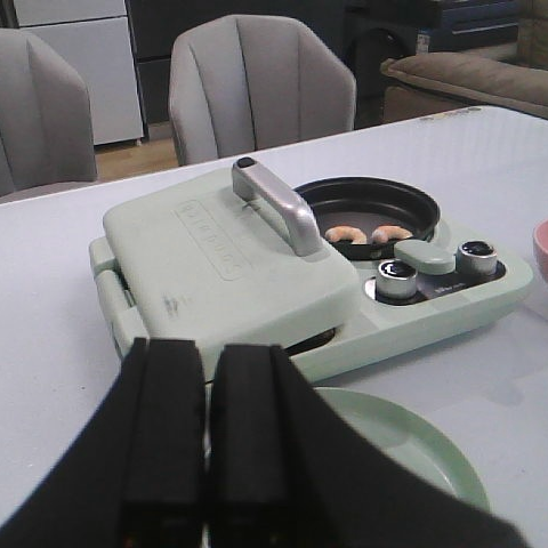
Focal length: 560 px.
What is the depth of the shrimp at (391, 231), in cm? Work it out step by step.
Actual size ≈ 3.6 cm
Edge pixels: (372, 236), (406, 229)
Size in pixels = sqrt((406 - 372)^2 + (236 - 229)^2) = 35 px
Distance = focal length * actual size / size in pixels = 560 * 3.6 / 35 = 57.6 cm
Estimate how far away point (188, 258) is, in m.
0.475
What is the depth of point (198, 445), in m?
0.083
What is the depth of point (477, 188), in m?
0.792
